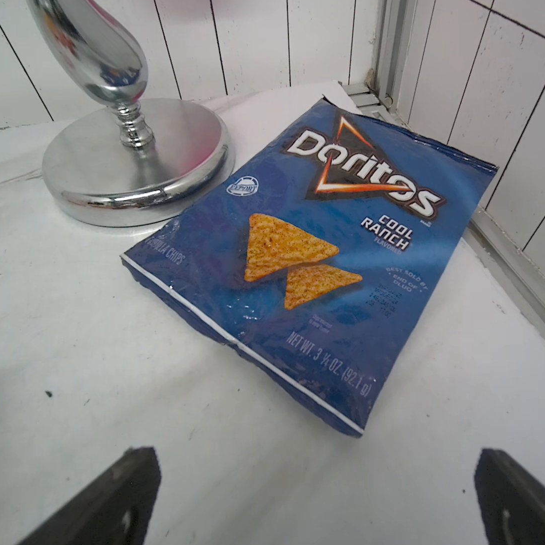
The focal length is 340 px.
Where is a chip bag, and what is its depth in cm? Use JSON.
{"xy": [298, 265], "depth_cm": 21.0}
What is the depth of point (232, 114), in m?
0.36
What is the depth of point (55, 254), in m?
0.23
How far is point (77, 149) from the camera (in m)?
0.27
